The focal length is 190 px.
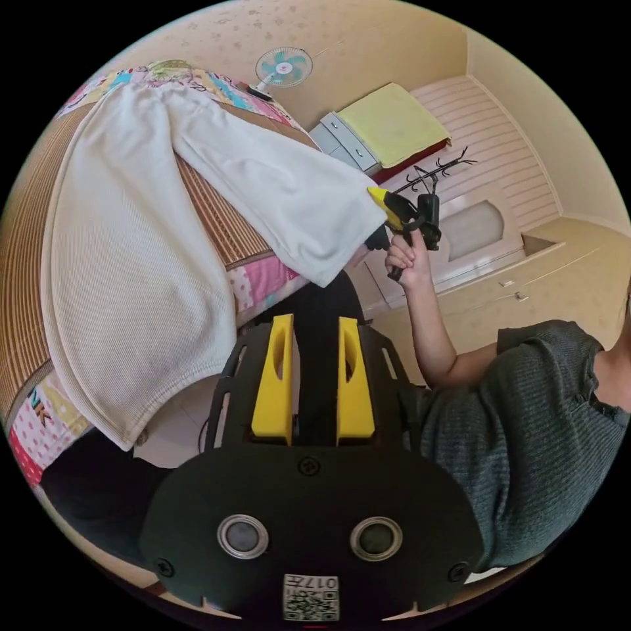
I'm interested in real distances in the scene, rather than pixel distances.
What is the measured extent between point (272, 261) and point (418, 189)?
2.37 meters

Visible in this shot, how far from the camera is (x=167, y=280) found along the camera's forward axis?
0.16 meters

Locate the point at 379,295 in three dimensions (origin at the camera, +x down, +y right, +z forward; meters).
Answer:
(-0.394, 0.934, 2.647)

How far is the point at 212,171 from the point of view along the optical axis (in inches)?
9.49

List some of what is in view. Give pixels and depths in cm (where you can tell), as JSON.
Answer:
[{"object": "white pants", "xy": [132, 262]}, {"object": "striped bamboo mat", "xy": [217, 217], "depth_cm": 24.7}]

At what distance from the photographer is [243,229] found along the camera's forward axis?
27.5cm

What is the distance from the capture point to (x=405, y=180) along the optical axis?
1685 millimetres

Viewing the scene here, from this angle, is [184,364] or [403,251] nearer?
[184,364]

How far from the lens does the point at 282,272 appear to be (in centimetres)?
33.1

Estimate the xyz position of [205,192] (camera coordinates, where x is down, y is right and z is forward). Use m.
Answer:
(-0.222, -0.192, 0.239)

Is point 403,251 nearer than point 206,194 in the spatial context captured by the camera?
No

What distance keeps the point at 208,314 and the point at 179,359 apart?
63 millimetres

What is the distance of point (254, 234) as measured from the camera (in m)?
0.29

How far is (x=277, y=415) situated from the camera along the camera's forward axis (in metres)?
0.07

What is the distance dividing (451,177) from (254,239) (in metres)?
2.56

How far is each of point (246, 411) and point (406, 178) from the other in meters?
2.58

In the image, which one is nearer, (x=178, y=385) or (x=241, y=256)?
(x=178, y=385)

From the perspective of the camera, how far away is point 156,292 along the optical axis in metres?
0.15
